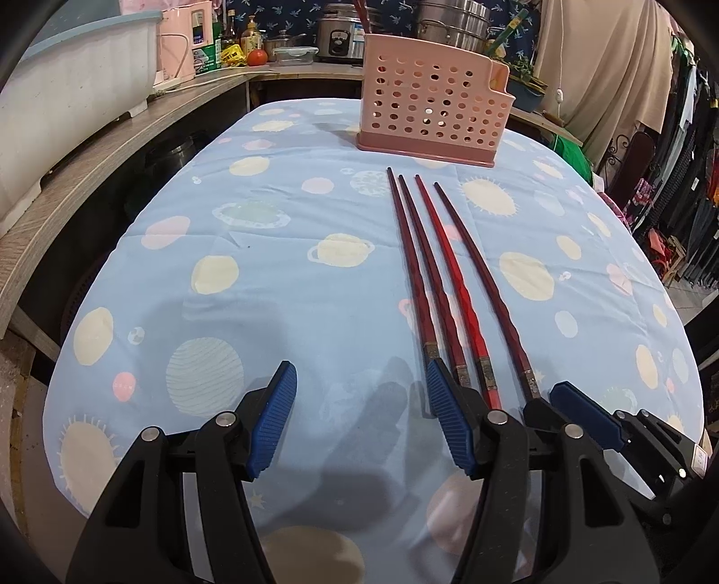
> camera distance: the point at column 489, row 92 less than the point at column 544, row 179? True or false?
true
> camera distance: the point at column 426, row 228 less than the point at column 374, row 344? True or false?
false
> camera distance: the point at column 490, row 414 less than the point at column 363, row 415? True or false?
true
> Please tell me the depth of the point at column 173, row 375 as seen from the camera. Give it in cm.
12.3
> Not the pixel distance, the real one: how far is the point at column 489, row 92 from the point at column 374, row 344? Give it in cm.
30.6
